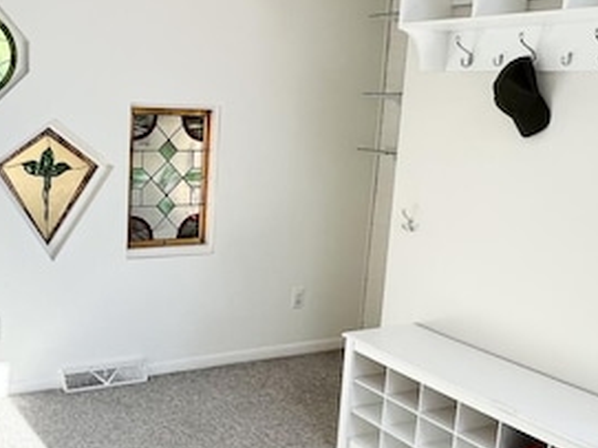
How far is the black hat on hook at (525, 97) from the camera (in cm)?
292.4
